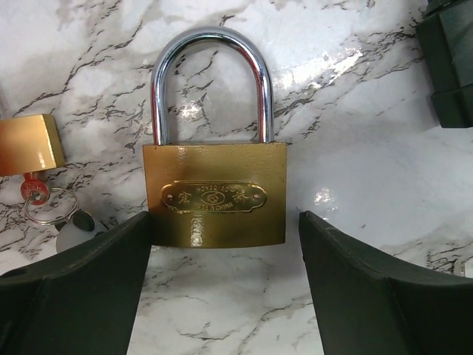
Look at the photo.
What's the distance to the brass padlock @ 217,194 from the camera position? approx. 13.1 cm
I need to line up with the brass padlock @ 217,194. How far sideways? left 0.3 cm
